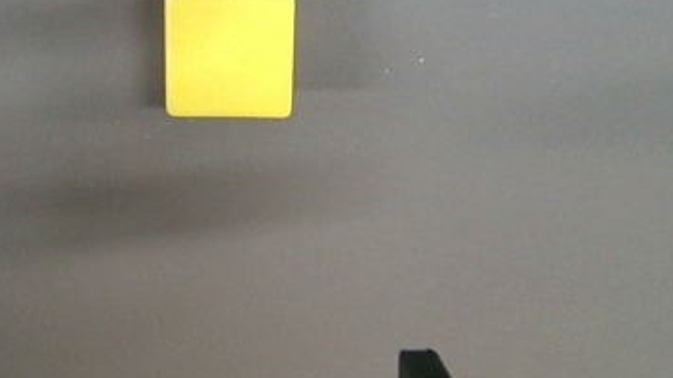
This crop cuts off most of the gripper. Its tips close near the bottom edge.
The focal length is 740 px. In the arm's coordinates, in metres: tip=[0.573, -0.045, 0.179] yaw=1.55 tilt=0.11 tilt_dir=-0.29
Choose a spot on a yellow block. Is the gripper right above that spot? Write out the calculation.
Yellow block: pixel (229, 29)
Where the gripper would land: (217, 132)
Offset right in the image ~ 0.007 m
Offset up in the image ~ 0.054 m
Image right, in the arm's axes = (cos(yaw), sin(yaw)) = (cos(1.55), sin(1.55)) = (0.021, 1.000)
Image up, in the arm's axes = (-sin(yaw), cos(yaw)) = (-1.000, 0.021)
Move = offset right * image right + offset up * image up = 0.007 * (0.021, 1.000) + 0.054 * (-1.000, 0.021) = (-0.054, 0.008) m
Goal = tip + move = (0.573, -0.045) + (-0.054, 0.008) = (0.519, -0.037) m
Length of the move = sqrt((-0.054)**2 + 0.008**2) = 0.055 m
Lined up (within 0.02 m)? 0.055 >= 0.02, so no
